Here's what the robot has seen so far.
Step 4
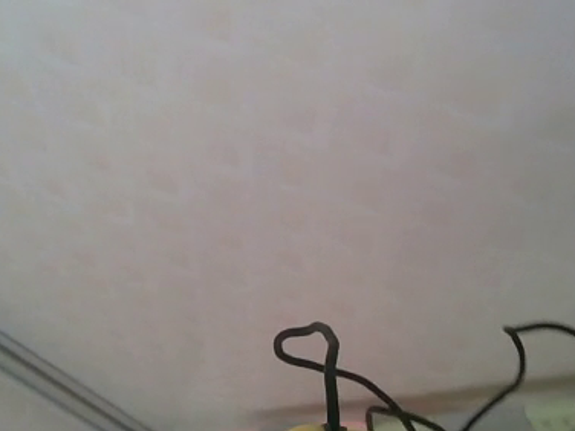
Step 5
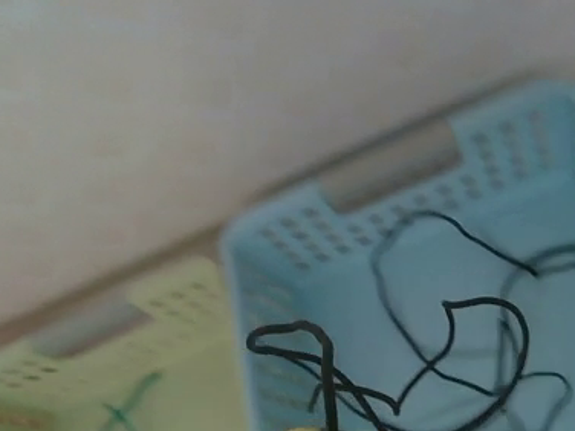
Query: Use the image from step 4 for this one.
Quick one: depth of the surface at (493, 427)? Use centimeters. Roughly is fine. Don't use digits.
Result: forty-six centimetres
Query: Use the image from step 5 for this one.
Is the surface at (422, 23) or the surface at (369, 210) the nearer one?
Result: the surface at (422, 23)
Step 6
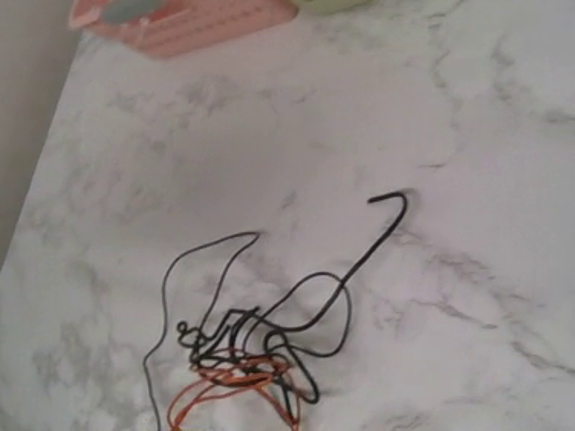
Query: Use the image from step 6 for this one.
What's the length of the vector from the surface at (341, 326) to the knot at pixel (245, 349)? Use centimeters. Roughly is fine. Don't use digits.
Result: seven centimetres
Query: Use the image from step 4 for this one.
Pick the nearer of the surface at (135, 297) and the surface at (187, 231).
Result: the surface at (187, 231)
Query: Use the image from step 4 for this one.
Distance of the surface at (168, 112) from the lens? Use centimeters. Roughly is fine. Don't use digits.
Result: thirty-eight centimetres
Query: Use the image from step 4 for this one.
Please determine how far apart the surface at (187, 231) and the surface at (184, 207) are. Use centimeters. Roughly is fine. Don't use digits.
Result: three centimetres
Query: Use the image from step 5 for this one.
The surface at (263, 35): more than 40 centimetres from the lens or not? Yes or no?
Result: no
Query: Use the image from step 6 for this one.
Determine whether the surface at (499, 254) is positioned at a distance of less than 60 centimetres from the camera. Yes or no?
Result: yes
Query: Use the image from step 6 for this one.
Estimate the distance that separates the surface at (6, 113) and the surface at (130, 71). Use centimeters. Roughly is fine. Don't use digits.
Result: twenty-four centimetres
